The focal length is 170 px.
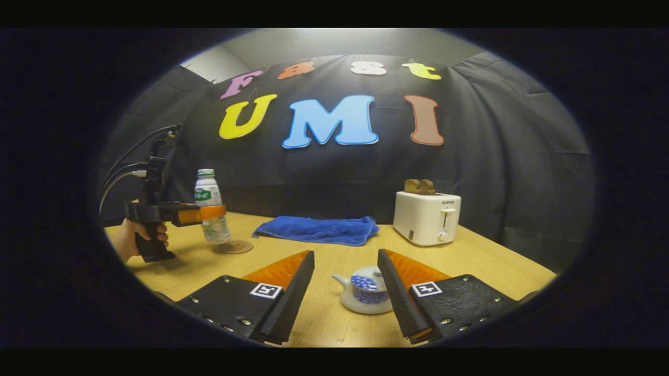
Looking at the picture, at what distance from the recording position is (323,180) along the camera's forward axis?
61.4 centimetres

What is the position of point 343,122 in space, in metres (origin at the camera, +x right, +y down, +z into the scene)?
(0.029, -0.307, 0.590)

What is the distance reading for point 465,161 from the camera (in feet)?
1.63

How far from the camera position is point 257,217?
65.7cm

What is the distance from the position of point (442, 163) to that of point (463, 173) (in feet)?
0.34

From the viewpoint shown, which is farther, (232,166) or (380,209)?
(232,166)

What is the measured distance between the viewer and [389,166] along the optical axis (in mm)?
572

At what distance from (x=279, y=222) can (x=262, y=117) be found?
0.56 meters

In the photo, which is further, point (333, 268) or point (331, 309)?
point (333, 268)

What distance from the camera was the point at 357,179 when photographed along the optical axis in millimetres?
594

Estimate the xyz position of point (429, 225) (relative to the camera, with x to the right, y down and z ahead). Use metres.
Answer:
(0.224, 0.089, 0.343)

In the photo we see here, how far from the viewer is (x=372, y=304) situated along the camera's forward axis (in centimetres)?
14.1

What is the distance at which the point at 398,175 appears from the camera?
571 mm

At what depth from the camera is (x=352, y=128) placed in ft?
1.92

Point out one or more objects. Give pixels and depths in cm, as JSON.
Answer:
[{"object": "coaster", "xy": [236, 246], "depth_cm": 32.7}, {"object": "teapot", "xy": [366, 295], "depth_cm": 14.2}]

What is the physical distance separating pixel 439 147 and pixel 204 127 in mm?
1264

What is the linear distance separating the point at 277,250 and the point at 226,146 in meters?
0.67

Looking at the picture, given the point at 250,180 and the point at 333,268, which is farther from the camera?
the point at 250,180
